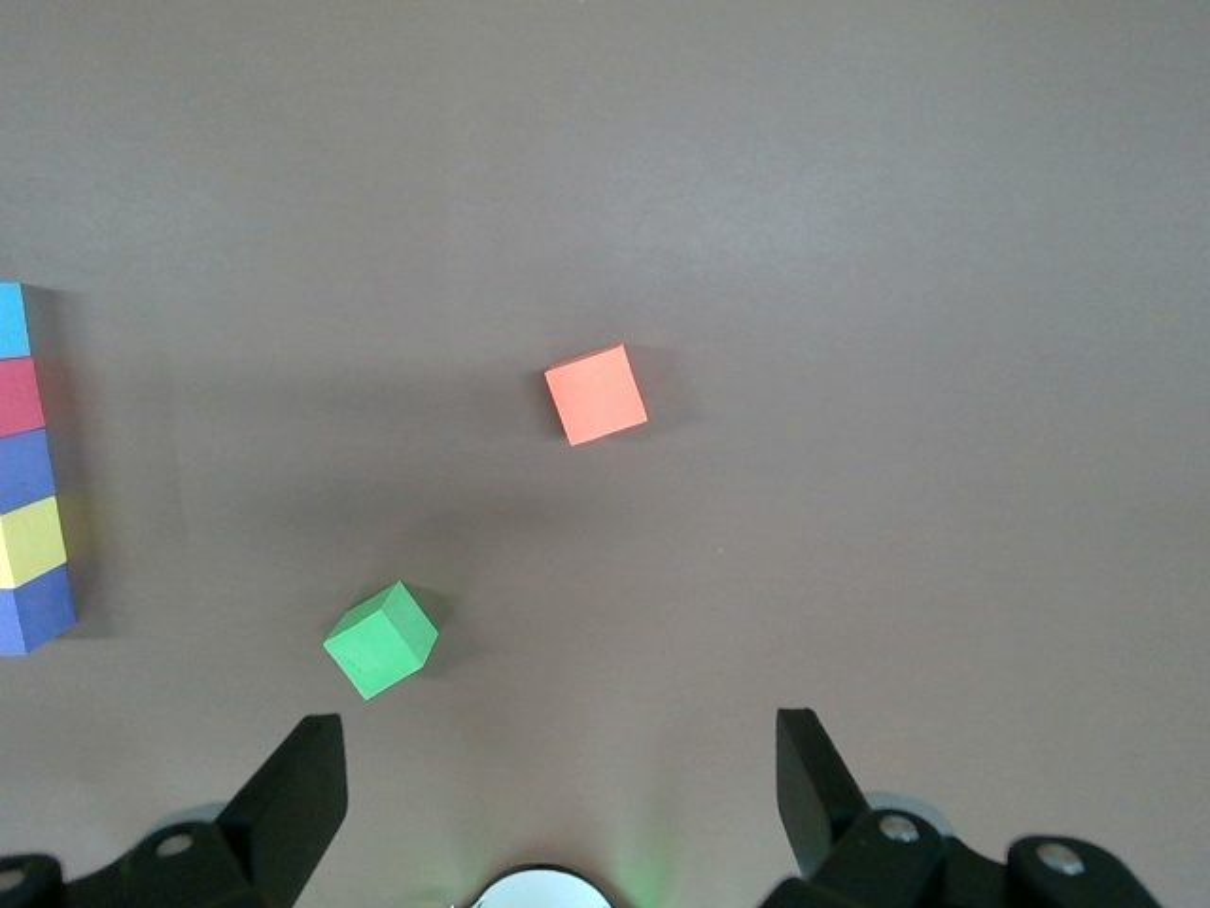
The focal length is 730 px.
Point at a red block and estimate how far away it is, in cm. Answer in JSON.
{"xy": [19, 383], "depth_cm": 59.1}
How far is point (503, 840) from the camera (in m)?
0.711
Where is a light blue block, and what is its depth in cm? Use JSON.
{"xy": [14, 331], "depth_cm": 58.6}
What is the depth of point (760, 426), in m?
0.617
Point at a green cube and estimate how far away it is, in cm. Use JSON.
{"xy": [380, 644], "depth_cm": 59.8}
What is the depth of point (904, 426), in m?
0.616
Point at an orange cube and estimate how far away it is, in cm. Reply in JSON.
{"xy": [594, 388], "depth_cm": 55.2}
